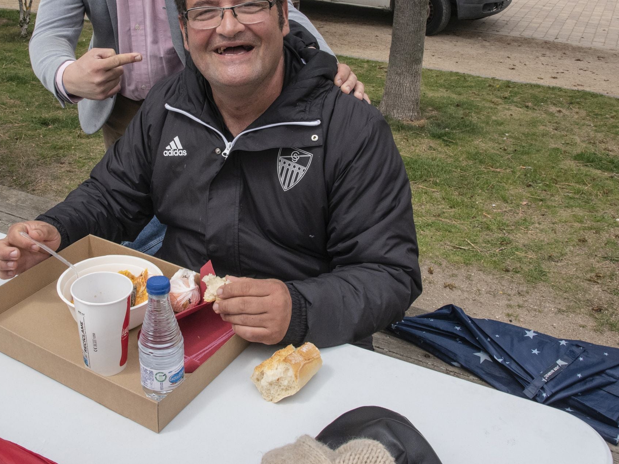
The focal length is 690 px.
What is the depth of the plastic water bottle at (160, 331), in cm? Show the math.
Opposite edges: (157, 275), (160, 400)
Real size: about 23.9 cm
Size in the image = sqrt((160 - 157)^2 + (400 - 275)^2) = 125 px
Distance from the camera = focal length * real size / size in the image = 690 * 23.9 / 125 = 131.9 cm
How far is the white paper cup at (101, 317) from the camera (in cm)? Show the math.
Opposite edges: (103, 271), (103, 375)
Real size: about 21.3 cm
Size in the image = 375 - 271 = 104 px
Distance from the camera = focal length * real size / size in the image = 690 * 21.3 / 104 = 141.3 cm
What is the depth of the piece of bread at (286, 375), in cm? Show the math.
Opposite edges: (259, 391), (318, 348)
Real size: about 14.7 cm
Size in the image = sqrt((318 - 259)^2 + (391 - 348)^2) = 73 px
Distance from the camera = focal length * real size / size in the image = 690 * 14.7 / 73 = 138.9 cm
